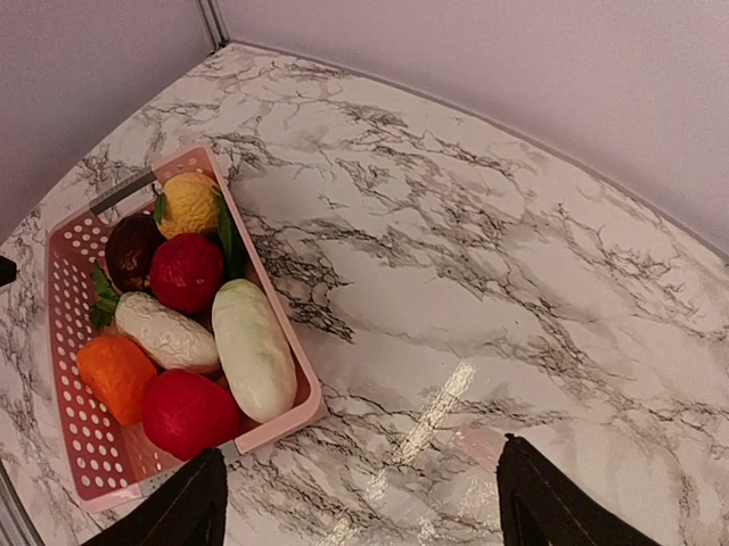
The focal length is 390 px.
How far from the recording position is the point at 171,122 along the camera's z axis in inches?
20.88

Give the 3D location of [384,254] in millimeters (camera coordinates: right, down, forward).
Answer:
(28, -14, 373)

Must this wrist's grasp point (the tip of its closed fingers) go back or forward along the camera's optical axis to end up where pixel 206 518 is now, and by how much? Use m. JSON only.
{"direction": "back", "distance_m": 0.020}

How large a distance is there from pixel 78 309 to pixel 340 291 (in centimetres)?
27.2

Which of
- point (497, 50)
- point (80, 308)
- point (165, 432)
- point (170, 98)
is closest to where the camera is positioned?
point (165, 432)

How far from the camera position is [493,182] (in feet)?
1.326

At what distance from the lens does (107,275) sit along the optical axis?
0.378m

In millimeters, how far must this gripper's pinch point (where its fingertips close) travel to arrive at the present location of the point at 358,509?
214

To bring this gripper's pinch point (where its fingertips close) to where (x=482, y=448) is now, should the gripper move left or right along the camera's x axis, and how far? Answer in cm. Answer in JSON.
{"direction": "right", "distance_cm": 9.9}

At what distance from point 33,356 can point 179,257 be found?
269mm

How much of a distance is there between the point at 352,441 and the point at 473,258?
198 millimetres

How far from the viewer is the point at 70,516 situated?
261mm

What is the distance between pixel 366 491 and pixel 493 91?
46.3 centimetres

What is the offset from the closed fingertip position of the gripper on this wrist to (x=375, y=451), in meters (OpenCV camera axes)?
(0.015, 0.090, 0.191)

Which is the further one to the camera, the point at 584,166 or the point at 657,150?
the point at 584,166

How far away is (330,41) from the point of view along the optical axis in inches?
21.38

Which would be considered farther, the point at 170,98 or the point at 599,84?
the point at 170,98

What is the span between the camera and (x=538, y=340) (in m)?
0.313

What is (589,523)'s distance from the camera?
0.050m

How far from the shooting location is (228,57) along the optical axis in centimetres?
61.3

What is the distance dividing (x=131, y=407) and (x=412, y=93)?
508mm

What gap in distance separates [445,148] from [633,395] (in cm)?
33.1

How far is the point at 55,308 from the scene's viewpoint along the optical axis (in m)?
0.295

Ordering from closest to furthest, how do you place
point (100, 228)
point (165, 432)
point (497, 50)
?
point (165, 432), point (100, 228), point (497, 50)

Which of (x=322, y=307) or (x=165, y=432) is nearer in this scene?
(x=165, y=432)

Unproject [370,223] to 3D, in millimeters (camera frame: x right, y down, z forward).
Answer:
(16, -46, 392)

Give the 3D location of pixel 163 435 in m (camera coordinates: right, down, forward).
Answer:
(-0.136, 0.118, 0.240)
